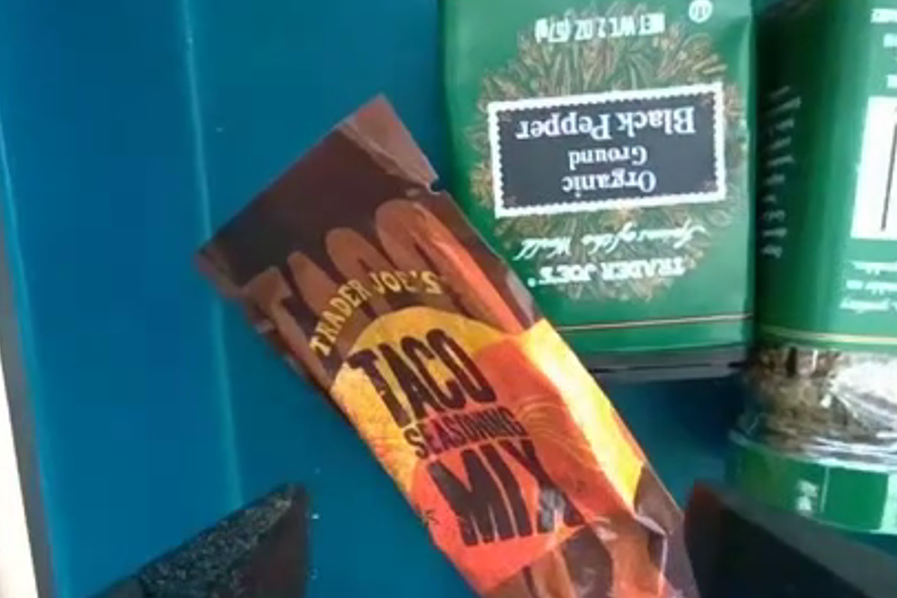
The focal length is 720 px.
Question: From the wrist camera, does the green black pepper box at (606, 159) show up left or right of the gripper?
Answer: right

Question: From the wrist cam's point of view, where is the blue bin at (164, 243) relative to the gripper's aim, horizontally and vertically, in millimetres?
Answer: 73 mm to the left; 30 mm up

Question: How big is the sideways gap from the hand to the green-capped spice jar at (893, 243), and which way, in millimetres?
Answer: 72 mm to the right

Question: Estimate how much forward motion is left before the fingertips draw level with the green black pepper box at (606, 159). Use millimetres.
Answer: 45 mm

Question: Along the gripper's pointing direction, how far is the fingertip plane from the blue bin at (164, 243), in millimetres?
Answer: 69 mm

Question: How far forward, along the gripper's axis, is the green-capped spice jar at (893, 243) from the tips of the jaws, in millimetres?
Answer: 32 mm

